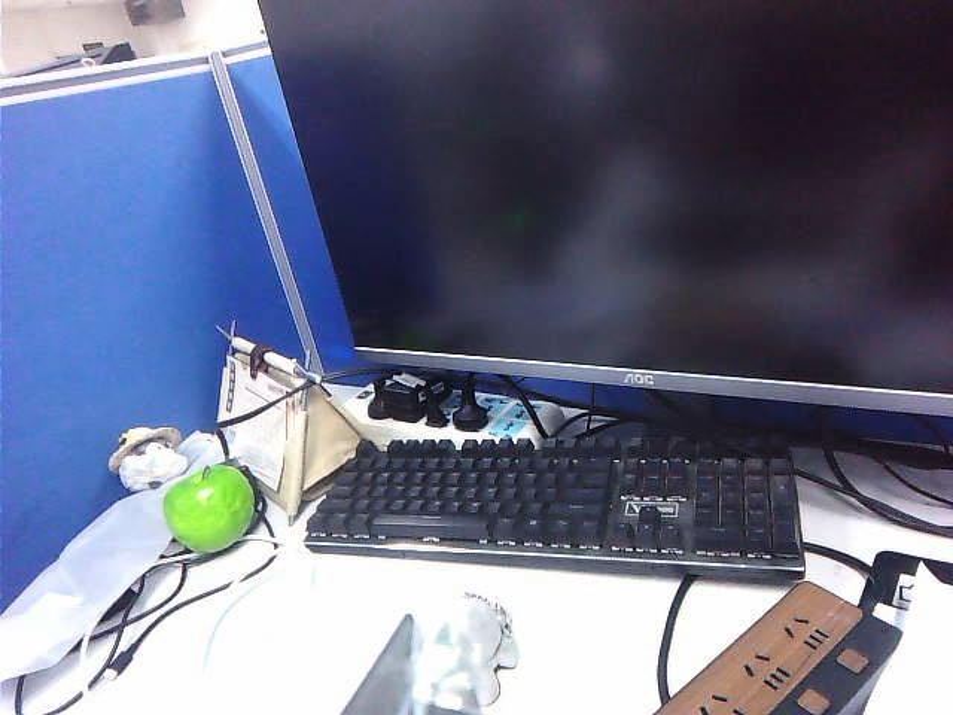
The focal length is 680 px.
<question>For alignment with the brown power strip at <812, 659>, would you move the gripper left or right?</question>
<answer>Right.</answer>
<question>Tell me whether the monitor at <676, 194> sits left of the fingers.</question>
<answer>No.</answer>
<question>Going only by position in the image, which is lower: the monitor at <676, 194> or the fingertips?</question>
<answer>The fingertips.</answer>
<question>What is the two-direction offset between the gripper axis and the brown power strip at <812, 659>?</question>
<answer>Right by 20.4 centimeters, then down by 29.2 centimeters.</answer>
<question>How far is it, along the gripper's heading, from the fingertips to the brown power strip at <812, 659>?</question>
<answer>19.8 centimeters.</answer>
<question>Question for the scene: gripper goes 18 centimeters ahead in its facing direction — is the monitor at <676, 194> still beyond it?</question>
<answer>Yes.</answer>
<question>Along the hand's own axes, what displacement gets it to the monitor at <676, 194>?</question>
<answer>Right by 13.1 centimeters, then down by 6.7 centimeters, then forward by 39.3 centimeters.</answer>
